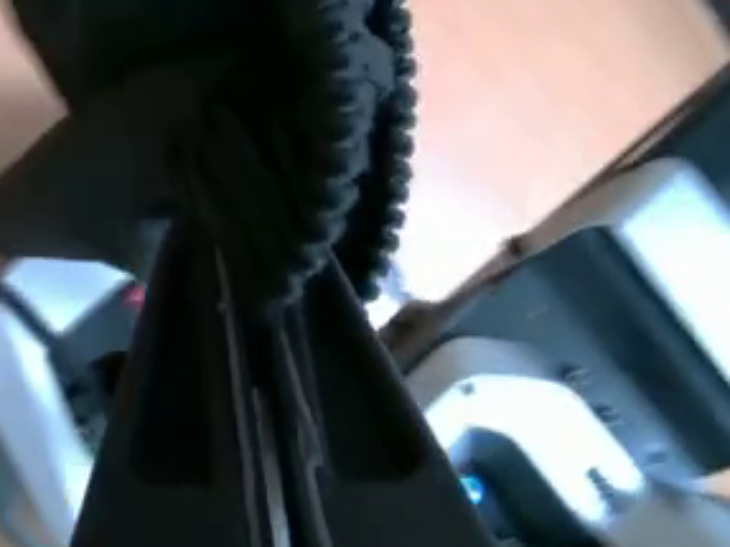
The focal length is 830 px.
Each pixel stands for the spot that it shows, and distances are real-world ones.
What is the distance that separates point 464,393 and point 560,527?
87 millimetres

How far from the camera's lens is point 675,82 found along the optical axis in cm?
169.2

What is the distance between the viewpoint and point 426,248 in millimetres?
1475

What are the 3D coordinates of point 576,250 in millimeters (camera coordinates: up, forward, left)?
(12, 445, -100)

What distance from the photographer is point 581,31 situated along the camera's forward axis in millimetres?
1590

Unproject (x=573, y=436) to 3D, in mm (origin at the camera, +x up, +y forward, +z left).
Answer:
(-80, 446, -99)

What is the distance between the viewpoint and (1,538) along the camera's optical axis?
46.03 inches

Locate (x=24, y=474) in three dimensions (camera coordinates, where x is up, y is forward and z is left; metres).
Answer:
(-0.244, 0.948, 0.409)

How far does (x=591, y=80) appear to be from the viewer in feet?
5.271

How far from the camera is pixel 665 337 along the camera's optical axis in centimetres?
45.5

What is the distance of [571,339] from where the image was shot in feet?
1.531

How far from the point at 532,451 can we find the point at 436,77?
1106 millimetres

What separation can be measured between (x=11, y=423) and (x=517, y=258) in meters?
0.714

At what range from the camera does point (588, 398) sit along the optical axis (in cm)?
47.1

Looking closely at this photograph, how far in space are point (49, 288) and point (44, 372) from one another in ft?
0.336

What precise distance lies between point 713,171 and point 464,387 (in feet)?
0.540

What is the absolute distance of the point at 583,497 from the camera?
1.453ft
